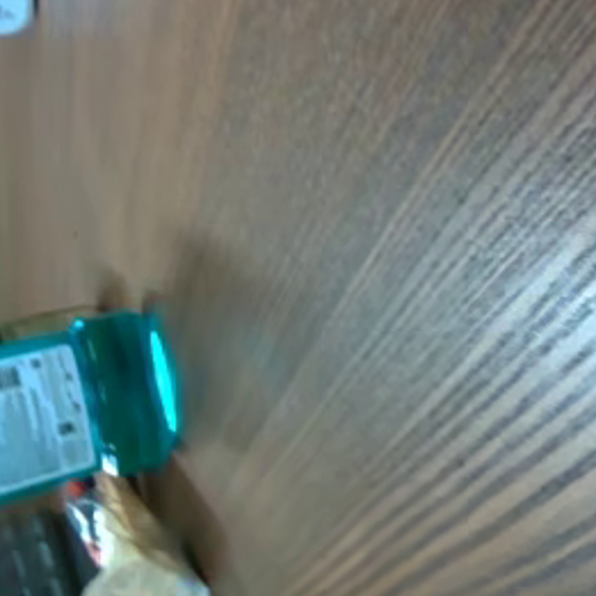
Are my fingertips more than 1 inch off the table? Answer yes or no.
Yes
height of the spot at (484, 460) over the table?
0.0 inches
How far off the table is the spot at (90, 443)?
1.6 inches
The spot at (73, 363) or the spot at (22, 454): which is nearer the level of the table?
The spot at (73, 363)
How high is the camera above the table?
3.7 inches
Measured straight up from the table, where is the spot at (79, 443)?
1.8 inches
